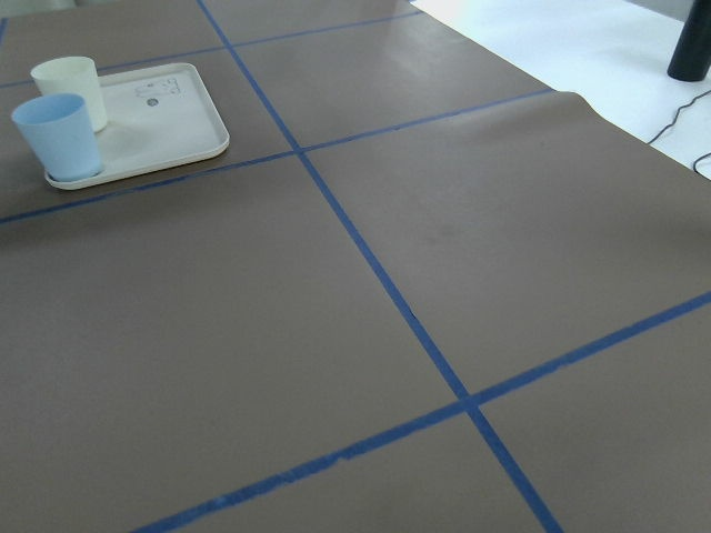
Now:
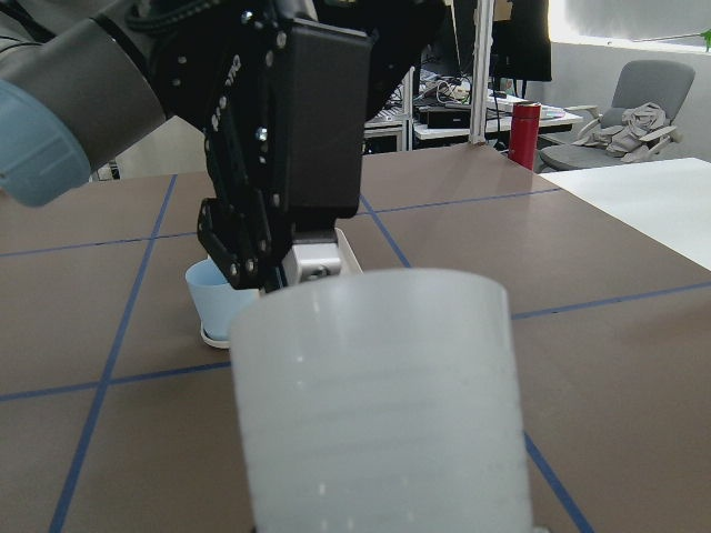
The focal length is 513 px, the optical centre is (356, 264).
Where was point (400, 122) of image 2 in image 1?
out of view
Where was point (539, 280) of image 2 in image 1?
[387, 101]
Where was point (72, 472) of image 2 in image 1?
out of view
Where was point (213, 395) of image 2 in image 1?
[64, 233]
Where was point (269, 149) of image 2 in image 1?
out of view
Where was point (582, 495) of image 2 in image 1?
[396, 270]
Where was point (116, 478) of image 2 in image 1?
out of view
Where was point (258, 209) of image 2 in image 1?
out of view
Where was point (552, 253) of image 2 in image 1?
[403, 76]
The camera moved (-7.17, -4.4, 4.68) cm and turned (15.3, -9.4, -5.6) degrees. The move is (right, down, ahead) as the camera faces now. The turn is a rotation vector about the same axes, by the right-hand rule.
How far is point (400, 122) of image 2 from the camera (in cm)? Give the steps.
Same point in image 1: out of view, so can't triangulate
Depth by eye ≈ 195.9 cm
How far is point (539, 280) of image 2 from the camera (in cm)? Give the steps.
Same point in image 1: (387, 101)
Lens distortion: small
Without the rotation = (387, 101) rotated by (-15.3, 9.4, 5.6) degrees = (479, 249)
Disparity in x = 479 - 539 = -60 px
Pixels from centre = 479 - 356 = 123 px
Depth = (focal length · move right - pixels from centre · move ahead) / disparity = (513 · (-7.17) - 123 · 4.68) / (-60) = (-3678.21 - 575.64) / (-60) = -4253.85 / (-60) = 70.9 cm
